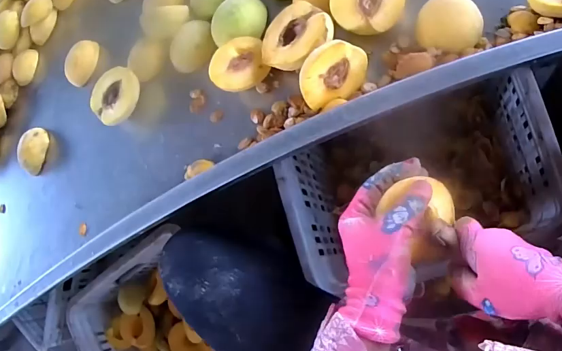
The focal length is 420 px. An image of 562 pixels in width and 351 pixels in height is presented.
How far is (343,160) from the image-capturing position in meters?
0.801

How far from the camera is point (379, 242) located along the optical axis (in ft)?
0.996

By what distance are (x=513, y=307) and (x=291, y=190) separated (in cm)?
35.0

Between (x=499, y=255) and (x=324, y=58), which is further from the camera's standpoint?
(x=324, y=58)

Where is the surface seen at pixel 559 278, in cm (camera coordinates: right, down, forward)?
(19.1, 7.1, 23.7)

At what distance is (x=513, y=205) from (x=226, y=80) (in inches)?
20.26

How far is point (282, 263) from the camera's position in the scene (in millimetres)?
486

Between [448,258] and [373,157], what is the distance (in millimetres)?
454

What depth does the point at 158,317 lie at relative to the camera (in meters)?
0.750

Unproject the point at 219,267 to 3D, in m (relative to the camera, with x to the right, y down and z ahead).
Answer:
(-0.063, 0.085, 0.401)

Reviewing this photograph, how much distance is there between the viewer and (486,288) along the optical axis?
27.7 cm

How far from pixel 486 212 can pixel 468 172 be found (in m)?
0.077

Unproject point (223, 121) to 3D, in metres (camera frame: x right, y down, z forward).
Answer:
(-0.069, -0.062, 0.482)

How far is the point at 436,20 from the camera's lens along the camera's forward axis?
368 millimetres

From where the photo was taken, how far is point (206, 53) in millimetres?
487

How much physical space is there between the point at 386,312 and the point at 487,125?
518 mm

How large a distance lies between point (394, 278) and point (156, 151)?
35.3 cm

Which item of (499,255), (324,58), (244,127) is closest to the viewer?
(499,255)

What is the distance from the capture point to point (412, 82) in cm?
34.5

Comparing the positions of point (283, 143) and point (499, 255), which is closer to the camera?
point (499, 255)

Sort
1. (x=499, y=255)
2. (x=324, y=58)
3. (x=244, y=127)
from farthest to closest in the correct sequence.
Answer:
(x=244, y=127)
(x=324, y=58)
(x=499, y=255)

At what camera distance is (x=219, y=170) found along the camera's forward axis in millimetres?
407
